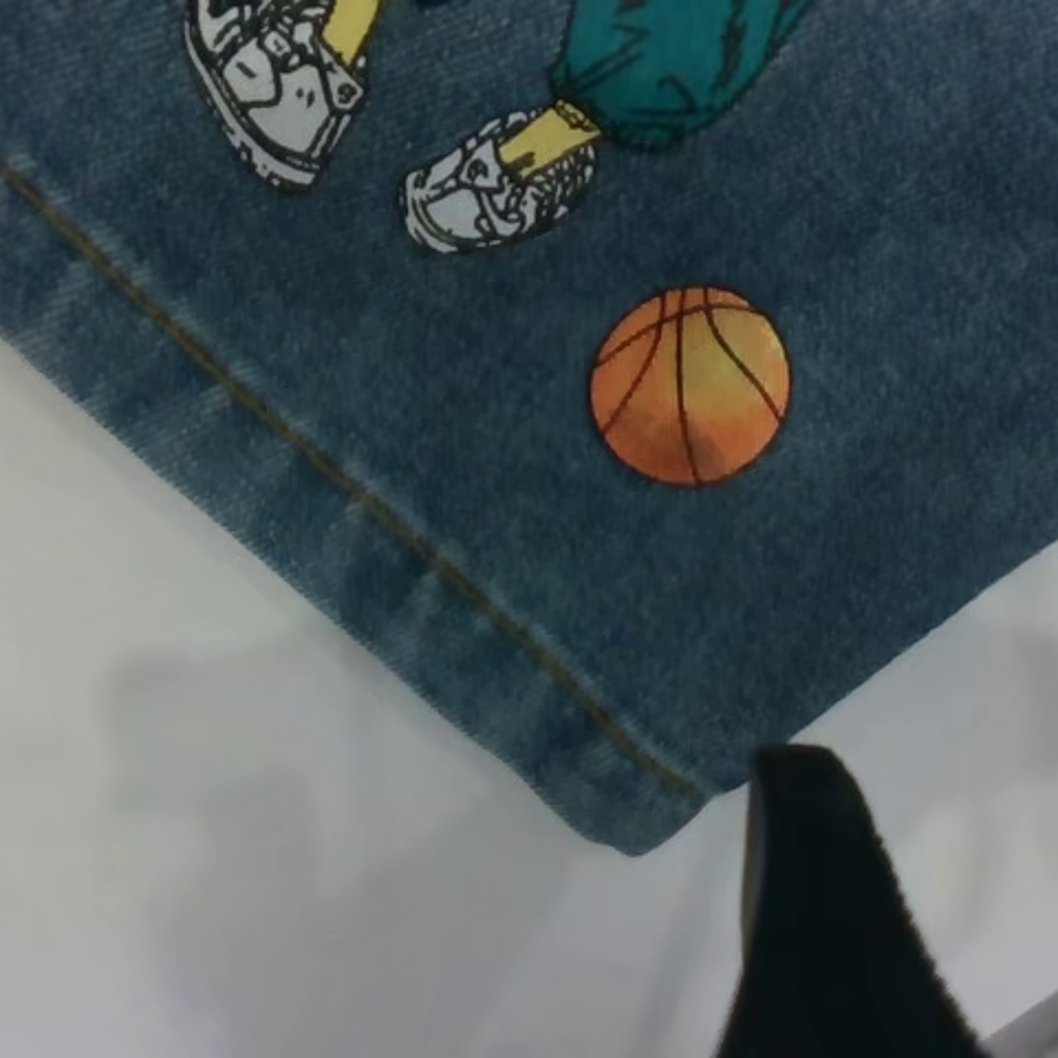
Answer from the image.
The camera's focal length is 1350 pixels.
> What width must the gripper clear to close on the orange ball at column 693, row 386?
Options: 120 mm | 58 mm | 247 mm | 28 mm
28 mm
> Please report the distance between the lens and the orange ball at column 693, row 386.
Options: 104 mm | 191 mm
191 mm
